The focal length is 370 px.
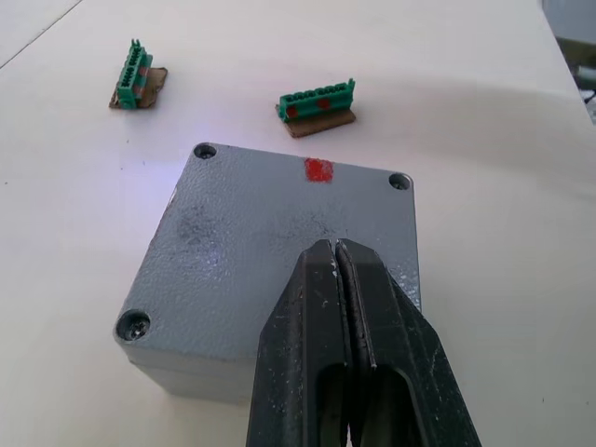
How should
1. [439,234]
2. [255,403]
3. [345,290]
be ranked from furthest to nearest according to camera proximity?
[439,234] → [345,290] → [255,403]

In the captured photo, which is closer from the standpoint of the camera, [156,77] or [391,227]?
[391,227]

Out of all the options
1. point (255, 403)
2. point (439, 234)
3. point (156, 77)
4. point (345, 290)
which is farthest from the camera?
point (156, 77)

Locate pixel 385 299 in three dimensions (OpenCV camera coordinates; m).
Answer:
(0.016, 0.014, 0.066)

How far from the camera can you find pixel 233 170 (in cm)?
11.0

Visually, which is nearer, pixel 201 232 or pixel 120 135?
pixel 201 232

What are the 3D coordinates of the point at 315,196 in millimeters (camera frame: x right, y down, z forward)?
(5, -7, 105)

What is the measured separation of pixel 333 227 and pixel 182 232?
0.039 metres

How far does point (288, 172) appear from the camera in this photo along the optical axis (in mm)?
111

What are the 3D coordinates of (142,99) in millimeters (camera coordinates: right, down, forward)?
(-83, -65, 193)

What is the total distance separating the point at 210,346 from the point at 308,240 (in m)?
0.034

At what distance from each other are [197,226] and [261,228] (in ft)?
0.055

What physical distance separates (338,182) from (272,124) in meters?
0.099

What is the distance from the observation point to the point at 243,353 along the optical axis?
72 millimetres

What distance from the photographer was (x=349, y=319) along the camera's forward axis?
65 millimetres

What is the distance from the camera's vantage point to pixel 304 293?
0.232 ft

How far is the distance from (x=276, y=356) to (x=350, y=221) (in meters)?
0.047

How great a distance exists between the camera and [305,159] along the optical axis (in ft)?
0.380

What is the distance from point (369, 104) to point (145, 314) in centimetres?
17.6

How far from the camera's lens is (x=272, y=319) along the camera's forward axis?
0.072 meters

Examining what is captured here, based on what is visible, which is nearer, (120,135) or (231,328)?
(231,328)

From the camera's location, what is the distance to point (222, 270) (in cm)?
8.8

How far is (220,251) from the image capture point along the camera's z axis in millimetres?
92
